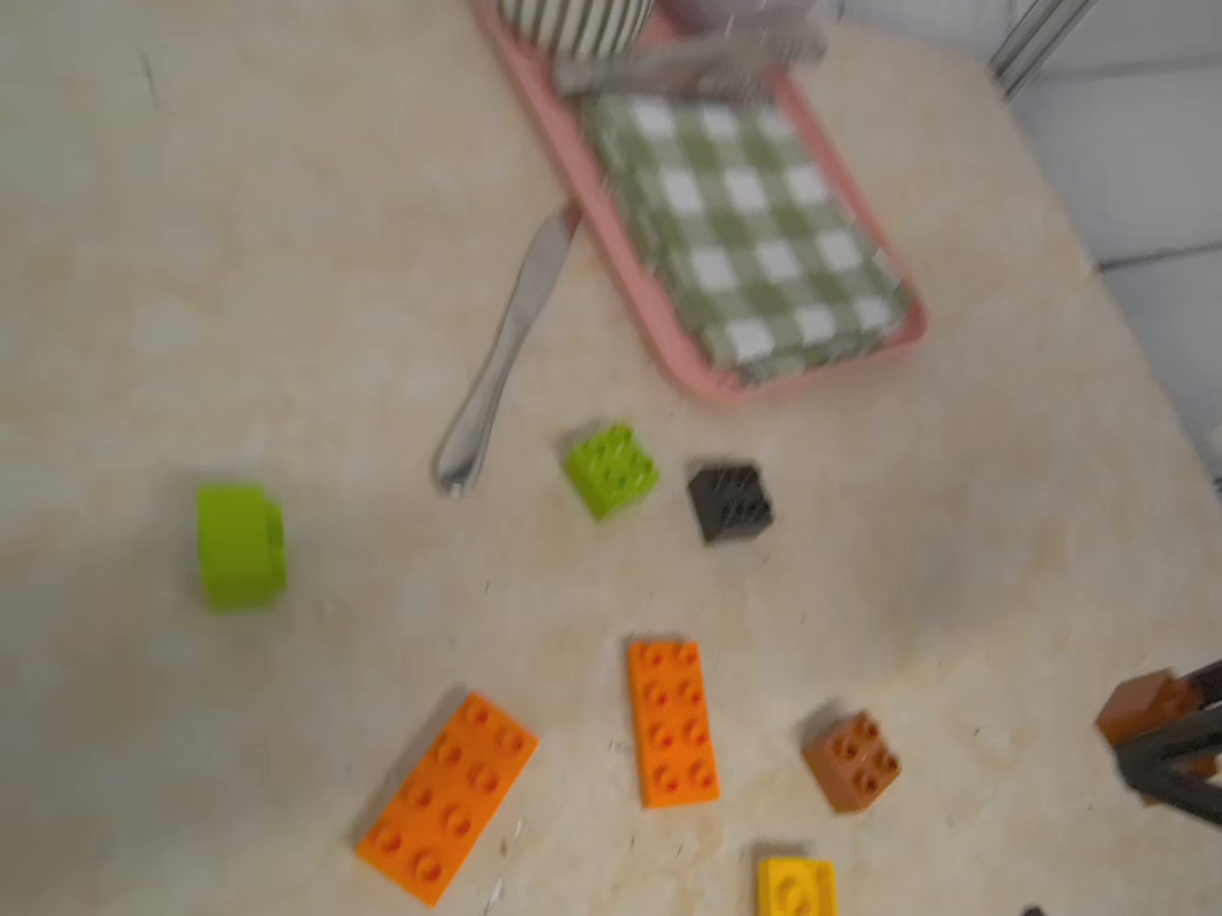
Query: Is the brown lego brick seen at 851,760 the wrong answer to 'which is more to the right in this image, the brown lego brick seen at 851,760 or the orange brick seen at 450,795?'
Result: no
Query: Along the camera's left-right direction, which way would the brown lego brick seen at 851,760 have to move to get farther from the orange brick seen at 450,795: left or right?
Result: right
